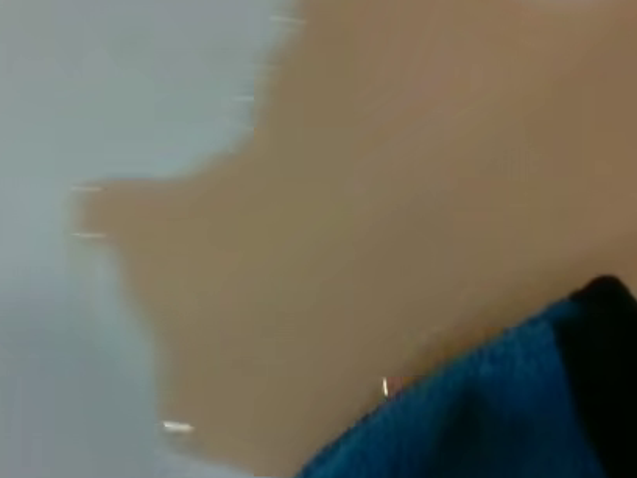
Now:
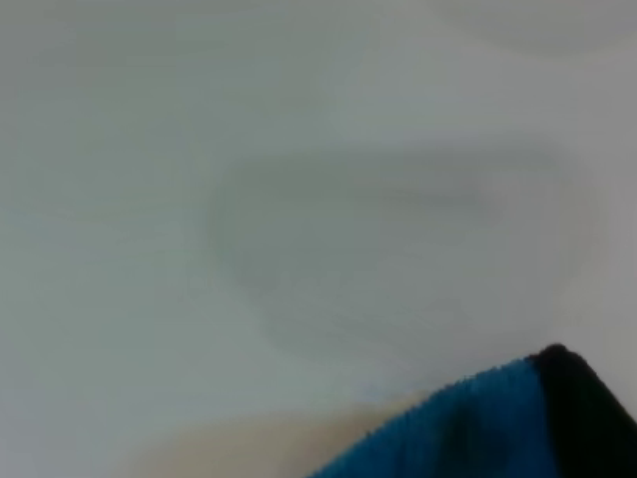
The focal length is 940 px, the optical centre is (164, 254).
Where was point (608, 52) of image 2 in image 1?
out of view
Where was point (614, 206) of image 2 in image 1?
out of view
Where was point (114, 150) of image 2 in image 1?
out of view
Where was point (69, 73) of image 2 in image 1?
out of view
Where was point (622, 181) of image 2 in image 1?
out of view
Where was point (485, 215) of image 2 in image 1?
out of view
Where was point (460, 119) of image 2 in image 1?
out of view
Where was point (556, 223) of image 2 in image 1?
out of view
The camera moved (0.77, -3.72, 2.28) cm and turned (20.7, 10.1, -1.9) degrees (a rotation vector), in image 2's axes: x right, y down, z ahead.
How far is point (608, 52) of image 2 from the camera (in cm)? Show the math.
Match in image 1: out of view, so can't triangulate
Depth by eye ≈ 25.6 cm
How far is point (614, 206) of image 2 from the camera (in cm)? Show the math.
Match in image 1: out of view, so can't triangulate
Depth by eye ≈ 22.8 cm
